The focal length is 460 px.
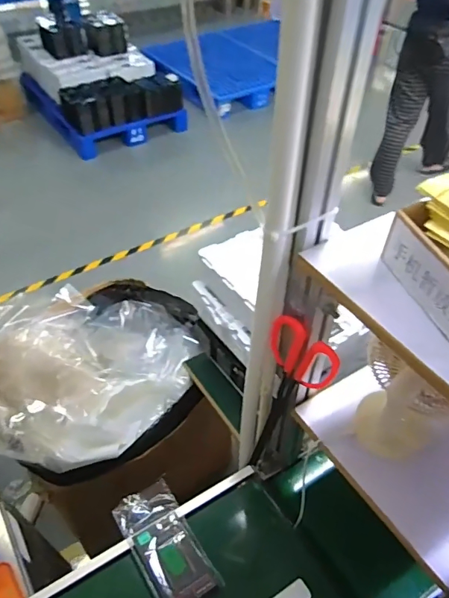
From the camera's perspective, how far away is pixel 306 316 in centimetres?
57.5

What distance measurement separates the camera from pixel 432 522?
0.576m

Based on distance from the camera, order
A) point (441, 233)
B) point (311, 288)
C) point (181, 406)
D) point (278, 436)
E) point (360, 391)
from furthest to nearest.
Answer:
point (181, 406)
point (278, 436)
point (360, 391)
point (311, 288)
point (441, 233)

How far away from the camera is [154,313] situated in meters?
1.342

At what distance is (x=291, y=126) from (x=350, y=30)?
80 millimetres

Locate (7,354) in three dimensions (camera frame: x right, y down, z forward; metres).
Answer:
(-0.517, 0.138, 1.103)

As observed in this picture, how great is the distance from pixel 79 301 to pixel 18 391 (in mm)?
336

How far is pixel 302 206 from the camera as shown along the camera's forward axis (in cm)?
50.0

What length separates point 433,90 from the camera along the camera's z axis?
7.626ft

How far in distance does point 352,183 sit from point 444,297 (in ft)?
8.125

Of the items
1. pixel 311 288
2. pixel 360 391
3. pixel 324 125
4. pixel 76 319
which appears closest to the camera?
pixel 324 125

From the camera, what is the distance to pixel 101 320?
4.406 feet

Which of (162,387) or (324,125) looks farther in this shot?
(162,387)

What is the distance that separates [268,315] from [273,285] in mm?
55

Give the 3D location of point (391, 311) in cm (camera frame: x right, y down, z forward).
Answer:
(17.2, 1.5, 47.3)

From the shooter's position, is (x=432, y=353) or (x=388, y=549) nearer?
(x=432, y=353)

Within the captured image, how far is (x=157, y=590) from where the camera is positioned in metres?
0.625

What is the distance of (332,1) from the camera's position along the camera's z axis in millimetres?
383

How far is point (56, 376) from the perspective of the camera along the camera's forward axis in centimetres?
113.6

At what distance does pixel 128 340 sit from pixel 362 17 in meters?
1.070

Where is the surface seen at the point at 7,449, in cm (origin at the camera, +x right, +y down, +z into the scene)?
(-48.6, 33.9, 100.3)

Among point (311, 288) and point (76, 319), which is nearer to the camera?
point (311, 288)

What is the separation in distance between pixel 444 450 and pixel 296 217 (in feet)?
1.257
